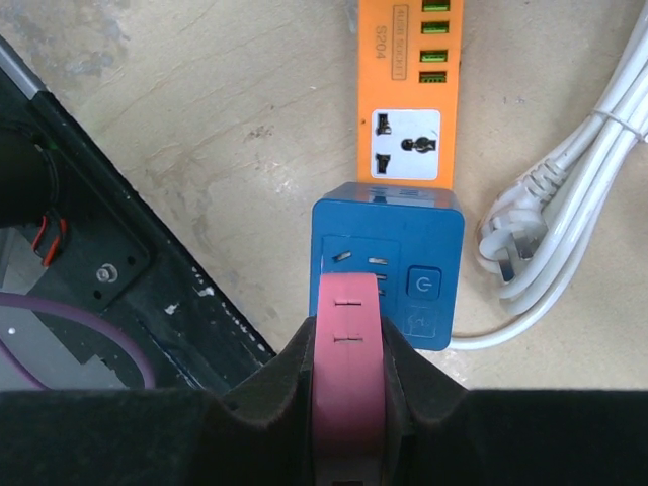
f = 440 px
Can you tell how far the button at column 420, row 282 is from the camera?
Answer:
~168 mm
how far apart the orange strip at column 394, row 91 and pixel column 269, row 191
Answer:
~102 mm
Tell me how far into the scene the orange strip at column 394, row 91 sits, measured from the camera.
Answer:
~212 mm
Estimate the camera's range to the blue socket cube at column 386, row 228.
Answer:
~168 mm
Depth reading at pixel column 159, row 198?
Answer:
~298 mm
From this vantage point, how far off is pixel column 535, row 165?
Answer:
~223 mm
